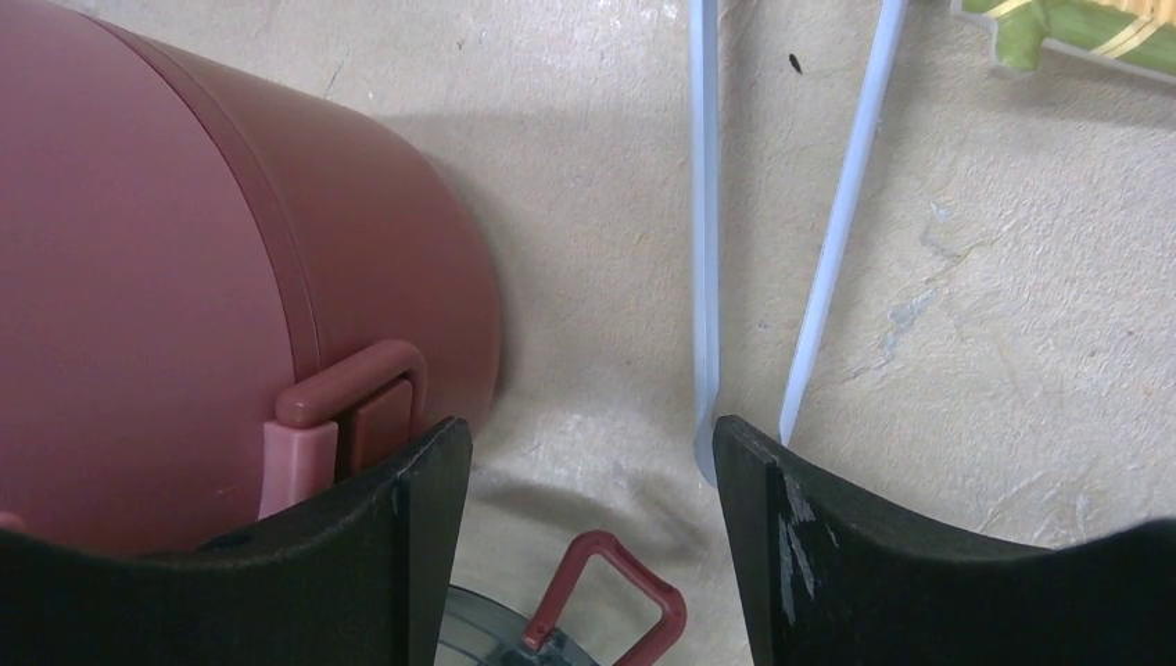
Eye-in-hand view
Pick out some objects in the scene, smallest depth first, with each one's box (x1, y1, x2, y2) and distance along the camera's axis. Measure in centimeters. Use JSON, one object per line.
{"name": "light blue plastic stick", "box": [779, 0, 908, 445], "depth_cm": 14.2}
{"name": "light blue plastic stick", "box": [689, 0, 721, 486], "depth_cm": 15.0}

